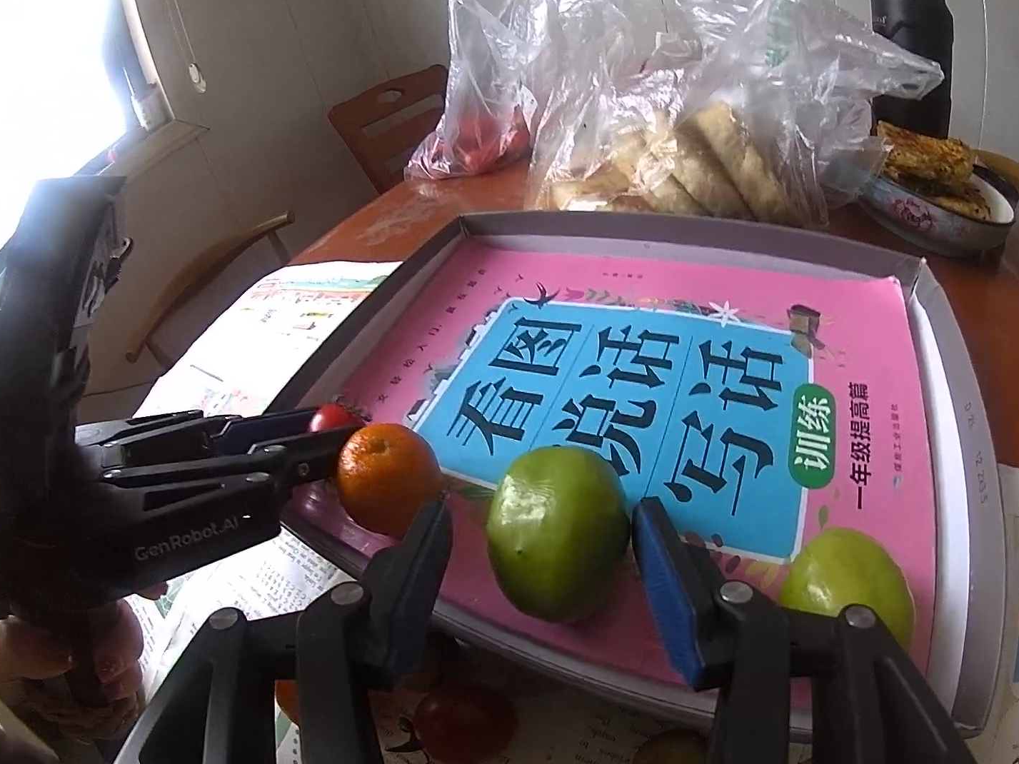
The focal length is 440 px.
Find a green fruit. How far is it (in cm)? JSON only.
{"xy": [559, 535], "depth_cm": 10.9}
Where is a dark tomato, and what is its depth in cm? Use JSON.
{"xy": [465, 728], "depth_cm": 9.6}
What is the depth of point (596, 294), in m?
0.237
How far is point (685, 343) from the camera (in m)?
0.197
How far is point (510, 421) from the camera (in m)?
0.190
